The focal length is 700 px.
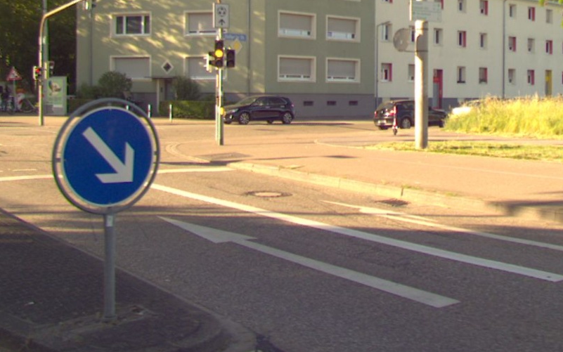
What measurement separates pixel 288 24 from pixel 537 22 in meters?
28.4

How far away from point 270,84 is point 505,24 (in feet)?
84.0

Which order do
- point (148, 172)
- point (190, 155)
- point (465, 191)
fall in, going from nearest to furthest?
point (465, 191) < point (148, 172) < point (190, 155)

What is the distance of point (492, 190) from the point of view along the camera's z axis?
1017cm

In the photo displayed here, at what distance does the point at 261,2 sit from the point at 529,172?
1424 inches

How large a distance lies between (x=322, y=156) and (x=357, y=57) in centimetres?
3739

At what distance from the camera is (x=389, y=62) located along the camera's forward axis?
172 feet

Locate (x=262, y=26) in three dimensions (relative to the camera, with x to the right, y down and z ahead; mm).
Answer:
(-1223, -9438, 45213)

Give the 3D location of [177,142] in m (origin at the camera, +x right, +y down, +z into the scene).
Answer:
(-2.54, -0.81, 17.72)

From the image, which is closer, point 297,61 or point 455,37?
point 297,61

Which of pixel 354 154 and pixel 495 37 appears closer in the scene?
pixel 354 154

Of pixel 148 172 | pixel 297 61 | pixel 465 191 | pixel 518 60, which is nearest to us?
pixel 465 191

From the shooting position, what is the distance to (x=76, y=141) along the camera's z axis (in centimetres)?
1722

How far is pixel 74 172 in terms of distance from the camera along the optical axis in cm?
1125

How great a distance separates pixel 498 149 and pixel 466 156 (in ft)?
4.35

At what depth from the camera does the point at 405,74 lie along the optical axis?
53.2 m

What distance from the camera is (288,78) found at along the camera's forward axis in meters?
46.6

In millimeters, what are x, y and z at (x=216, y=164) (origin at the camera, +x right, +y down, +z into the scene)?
(-1161, -213, 13035)

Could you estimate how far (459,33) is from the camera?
2238 inches

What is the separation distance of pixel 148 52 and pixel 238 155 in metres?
35.3

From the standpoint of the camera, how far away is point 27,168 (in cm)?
1135

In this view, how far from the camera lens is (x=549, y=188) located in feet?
31.3

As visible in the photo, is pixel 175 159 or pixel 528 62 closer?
pixel 175 159
